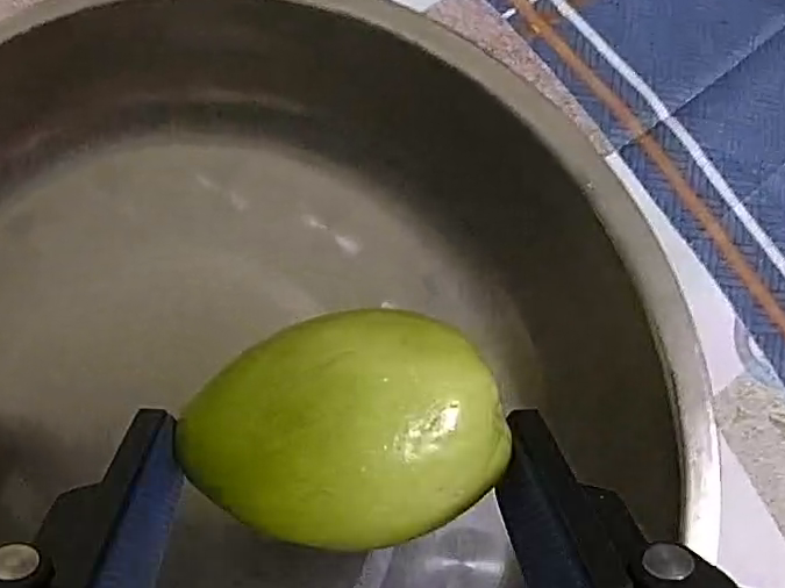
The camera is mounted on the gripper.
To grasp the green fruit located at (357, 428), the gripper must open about 35mm.
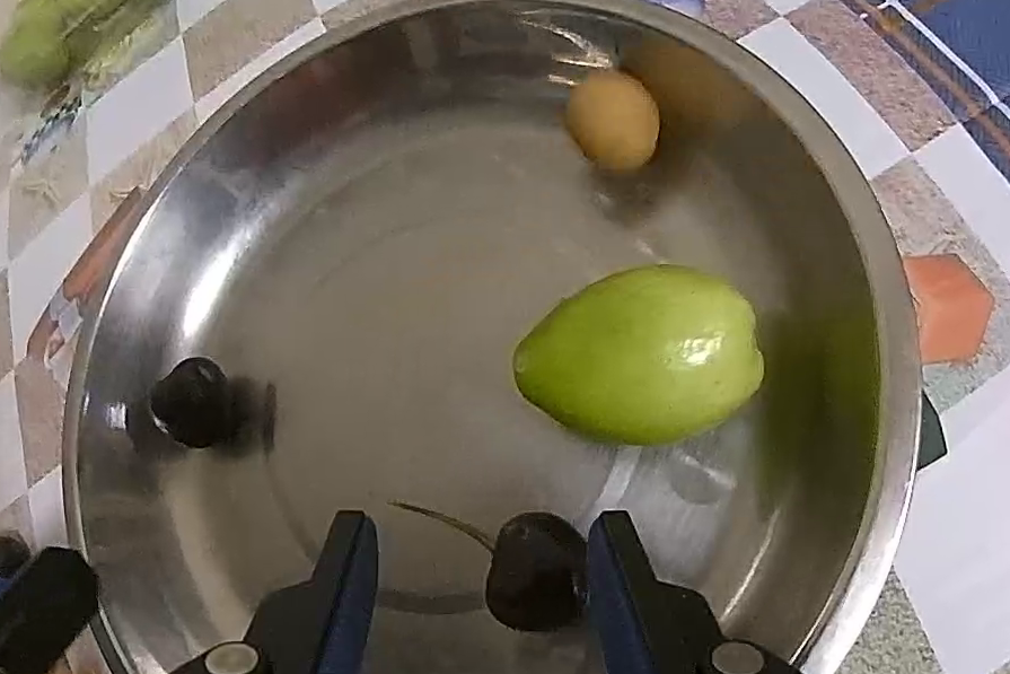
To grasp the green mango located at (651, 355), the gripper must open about 36mm.
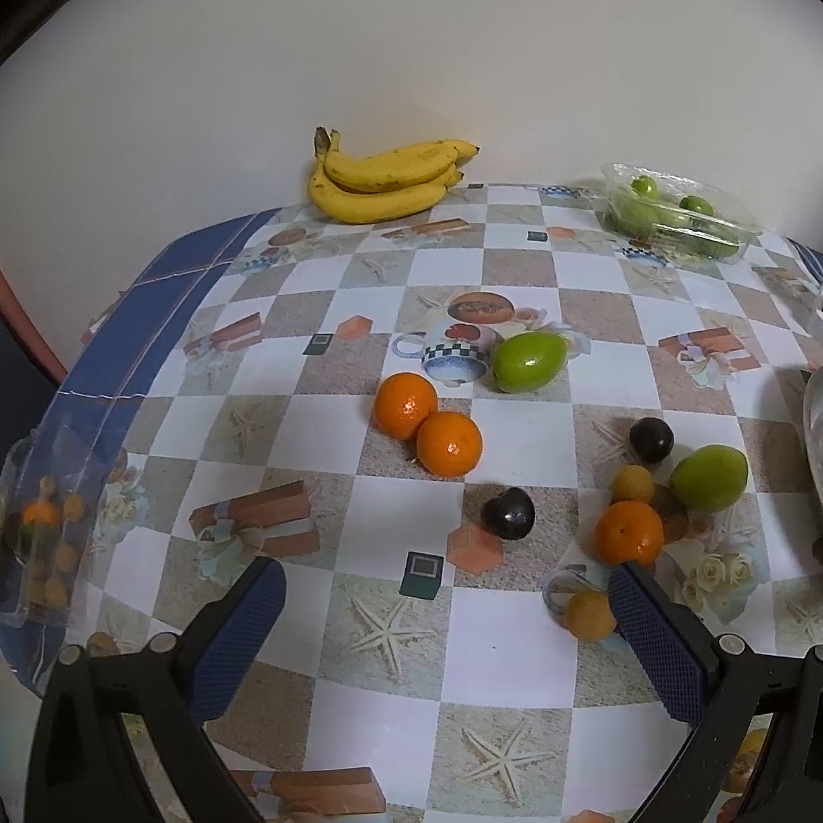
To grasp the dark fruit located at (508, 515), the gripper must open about 26mm.
